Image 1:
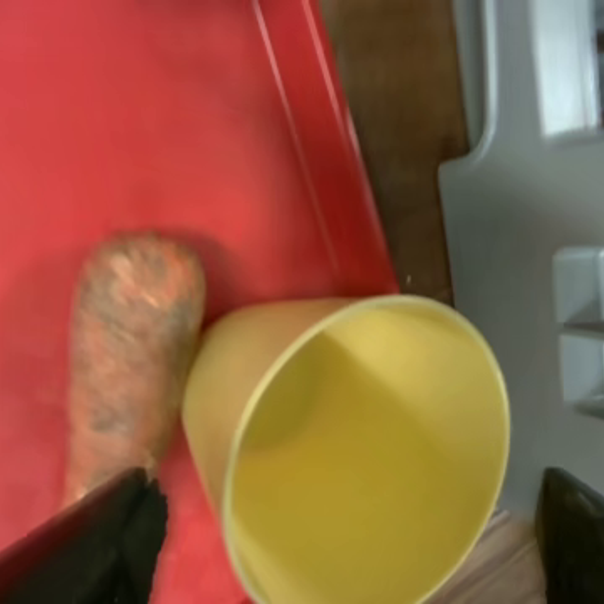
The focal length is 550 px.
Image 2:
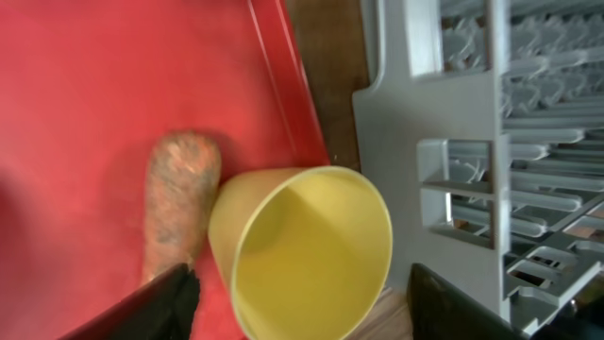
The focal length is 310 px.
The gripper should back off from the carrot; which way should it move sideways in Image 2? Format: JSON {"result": "right"}
